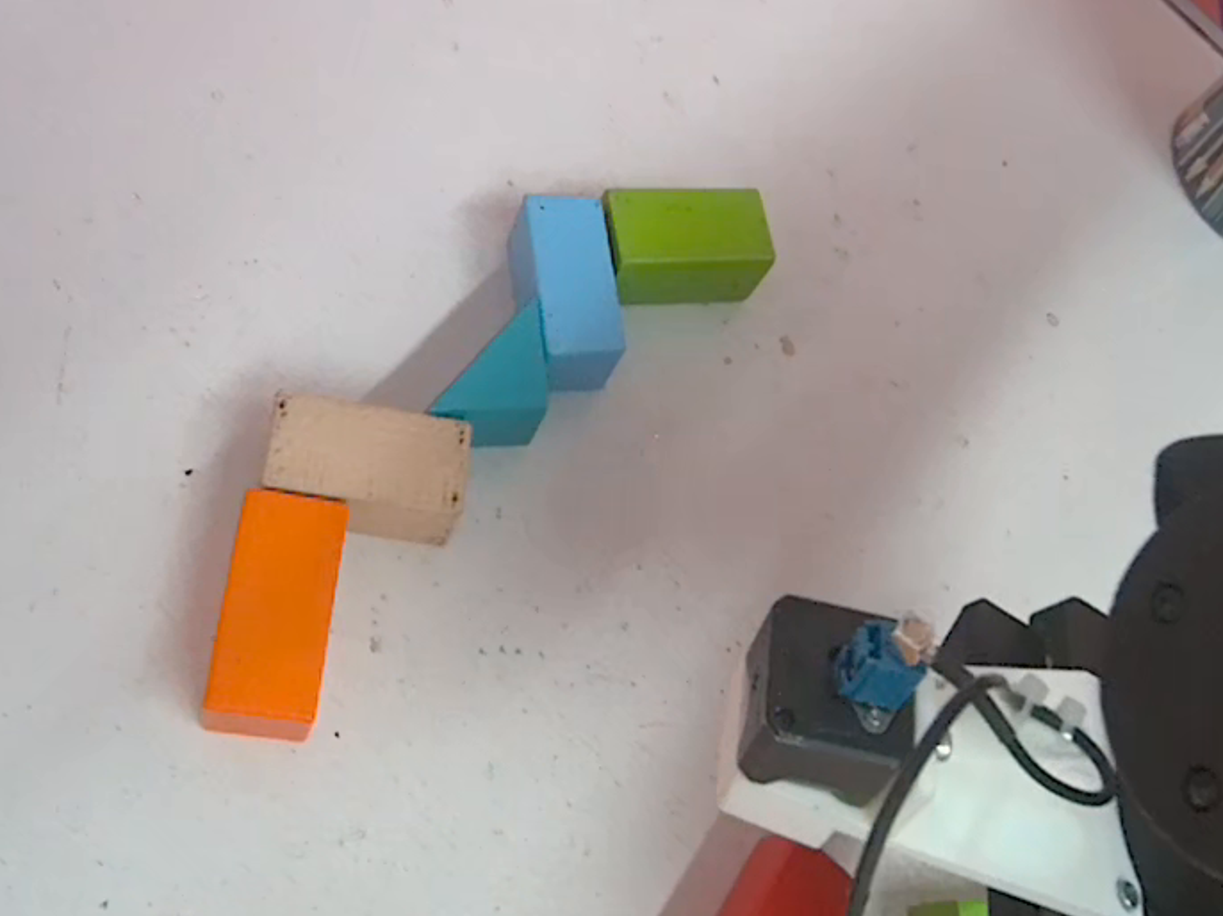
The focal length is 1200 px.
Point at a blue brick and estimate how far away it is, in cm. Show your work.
Position in the image: (560, 253)
Opposite edges: (551, 198), (583, 389)
Size in the image = sqrt((583 - 551)**2 + (389 - 198)**2) = 194 px
Real size ~ 6.3 cm
Distance from the camera = focal length * real size / size in the image = 1200 * 6.3 / 194 = 39.0 cm
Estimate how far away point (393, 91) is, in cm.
44.6
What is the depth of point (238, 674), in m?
0.32
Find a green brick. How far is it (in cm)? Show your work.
Position in the image: (690, 239)
Opposite edges: (611, 247), (772, 243)
Size in the image = sqrt((772 - 611)**2 + (247 - 243)**2) = 161 px
Real size ~ 5.9 cm
Distance from the camera = focal length * real size / size in the image = 1200 * 5.9 / 161 = 44.0 cm
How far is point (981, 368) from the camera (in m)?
0.47
